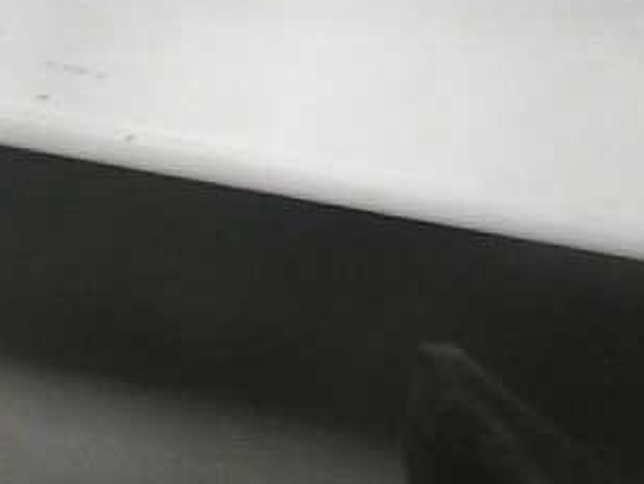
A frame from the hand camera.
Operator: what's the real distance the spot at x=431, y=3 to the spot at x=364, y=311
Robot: 0.776m
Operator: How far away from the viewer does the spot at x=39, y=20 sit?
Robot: 0.326m
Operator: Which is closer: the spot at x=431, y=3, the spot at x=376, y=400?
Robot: the spot at x=431, y=3
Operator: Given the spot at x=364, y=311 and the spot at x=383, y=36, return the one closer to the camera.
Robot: the spot at x=383, y=36
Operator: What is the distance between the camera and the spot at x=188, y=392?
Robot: 1.080m
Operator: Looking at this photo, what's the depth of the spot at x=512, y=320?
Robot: 1.088m
